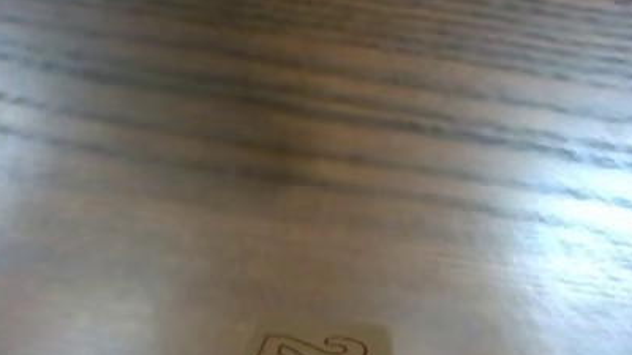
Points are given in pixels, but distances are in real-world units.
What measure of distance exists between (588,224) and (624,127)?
27mm

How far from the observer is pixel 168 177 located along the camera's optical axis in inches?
5.24

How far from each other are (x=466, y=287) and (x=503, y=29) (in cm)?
7.3

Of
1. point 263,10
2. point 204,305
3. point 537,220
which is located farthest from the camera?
point 204,305

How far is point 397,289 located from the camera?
0.147m

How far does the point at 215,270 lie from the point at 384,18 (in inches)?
3.51

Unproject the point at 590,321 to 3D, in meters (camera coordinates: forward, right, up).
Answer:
(0.144, 0.078, -0.041)

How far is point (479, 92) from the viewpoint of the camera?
0.108 metres

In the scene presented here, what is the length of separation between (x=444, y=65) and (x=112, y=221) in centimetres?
10.0

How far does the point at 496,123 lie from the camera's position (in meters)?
0.111

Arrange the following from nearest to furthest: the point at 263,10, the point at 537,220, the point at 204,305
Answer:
1. the point at 263,10
2. the point at 537,220
3. the point at 204,305

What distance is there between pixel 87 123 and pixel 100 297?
71mm

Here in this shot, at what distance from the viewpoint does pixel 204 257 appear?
0.150m

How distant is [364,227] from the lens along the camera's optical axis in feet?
0.441

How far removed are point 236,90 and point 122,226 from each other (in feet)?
0.195

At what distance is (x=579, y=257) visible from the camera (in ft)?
0.429

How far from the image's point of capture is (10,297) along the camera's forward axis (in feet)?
0.578

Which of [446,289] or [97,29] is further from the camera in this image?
[446,289]

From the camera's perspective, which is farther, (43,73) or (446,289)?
(446,289)

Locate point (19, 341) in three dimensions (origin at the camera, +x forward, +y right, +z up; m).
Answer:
(0.195, -0.117, -0.065)

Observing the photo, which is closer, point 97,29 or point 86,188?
point 97,29

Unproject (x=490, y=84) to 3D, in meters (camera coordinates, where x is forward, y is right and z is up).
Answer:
(0.107, 0.036, 0.019)

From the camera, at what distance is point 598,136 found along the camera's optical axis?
110 mm
